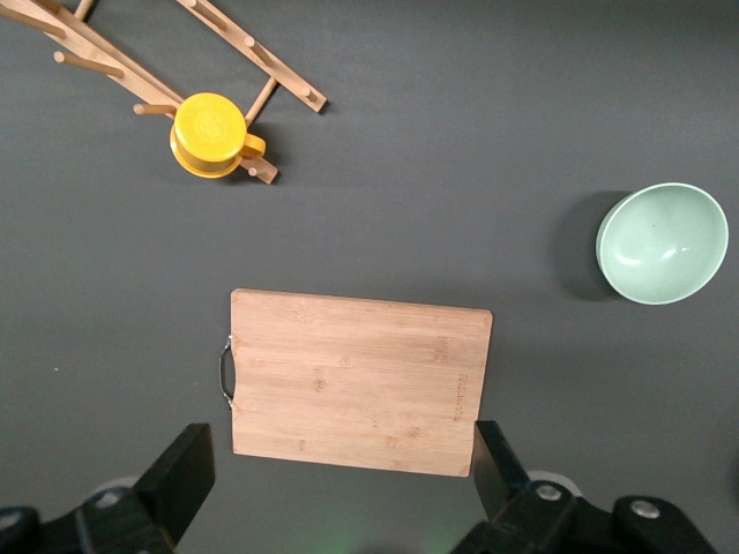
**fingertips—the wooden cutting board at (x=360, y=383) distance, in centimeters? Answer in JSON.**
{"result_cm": 43.0}

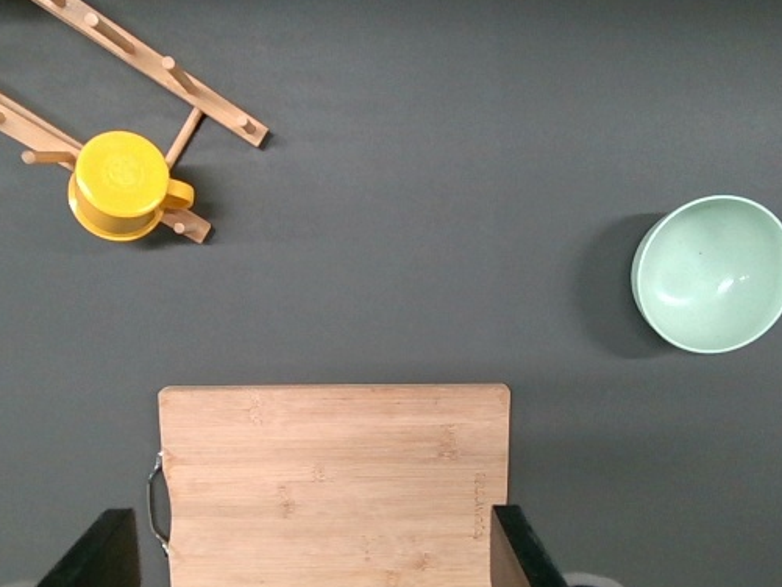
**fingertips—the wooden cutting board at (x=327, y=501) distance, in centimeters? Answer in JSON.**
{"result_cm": 43.5}

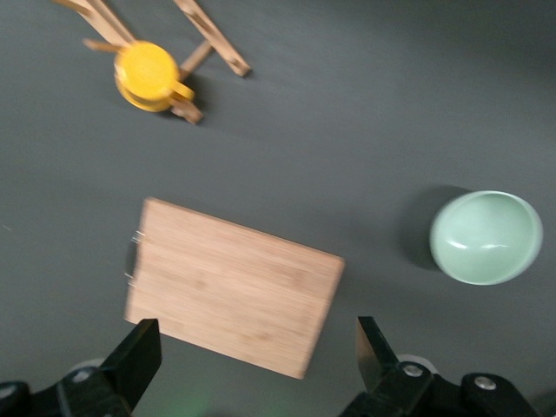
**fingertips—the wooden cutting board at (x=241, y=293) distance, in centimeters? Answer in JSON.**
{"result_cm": 41.2}

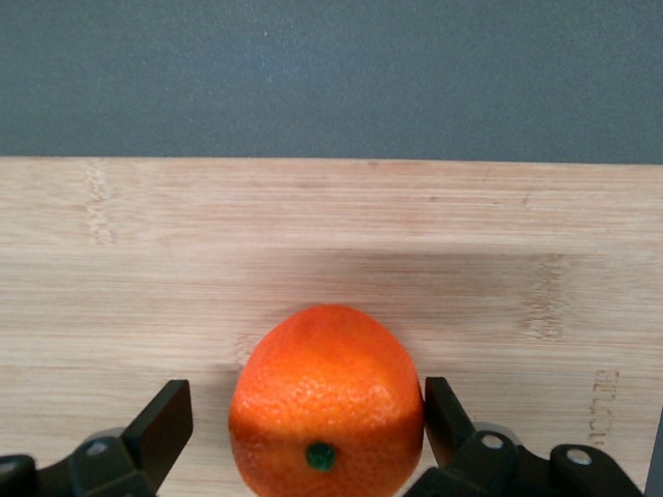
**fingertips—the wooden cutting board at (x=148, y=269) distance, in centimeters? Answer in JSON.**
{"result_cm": 8.7}

